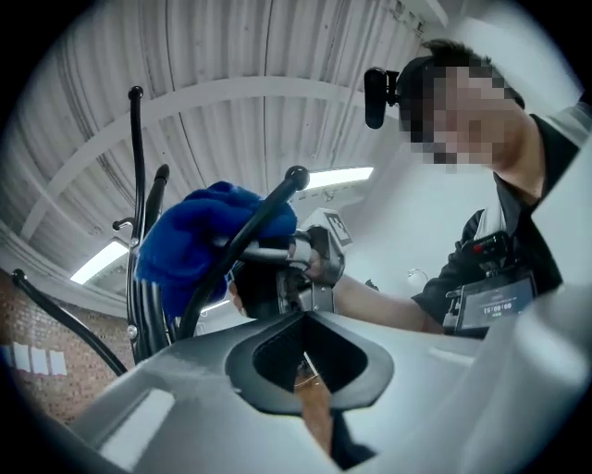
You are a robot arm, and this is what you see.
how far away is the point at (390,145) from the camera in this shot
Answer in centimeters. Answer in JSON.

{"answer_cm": 184.5}

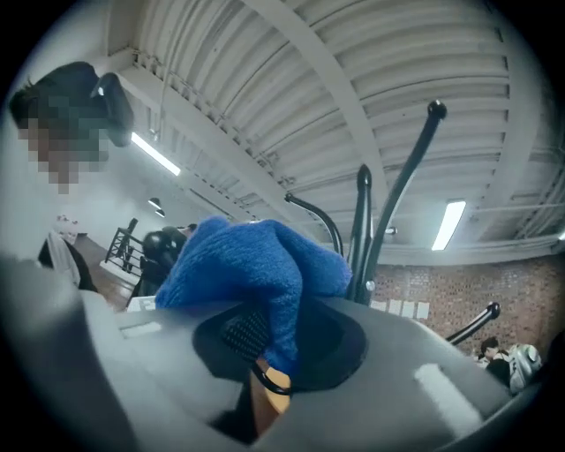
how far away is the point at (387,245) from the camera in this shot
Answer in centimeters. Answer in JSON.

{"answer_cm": 216.2}

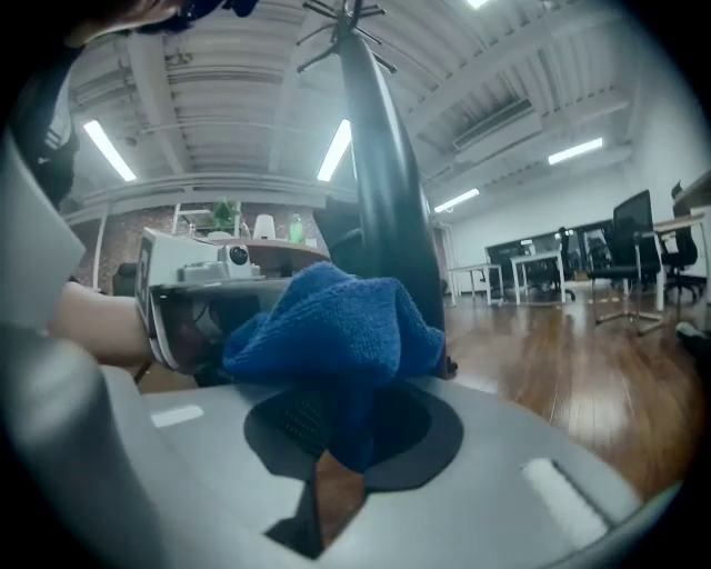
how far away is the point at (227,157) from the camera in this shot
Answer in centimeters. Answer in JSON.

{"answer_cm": 203.2}

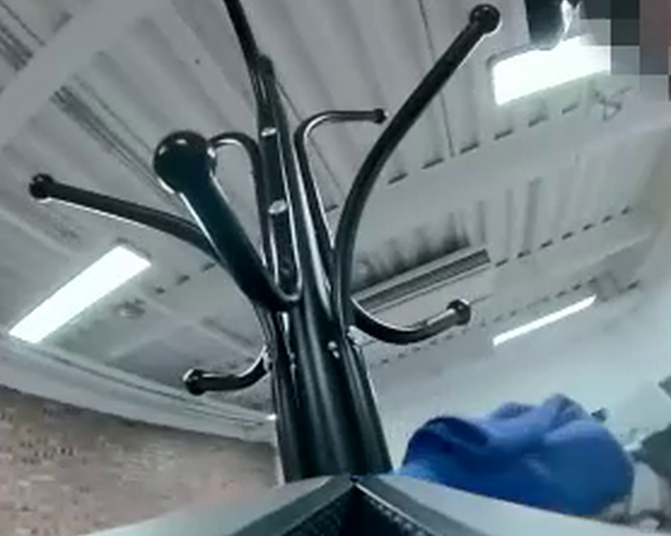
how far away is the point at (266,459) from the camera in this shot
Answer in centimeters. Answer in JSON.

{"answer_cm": 524.1}

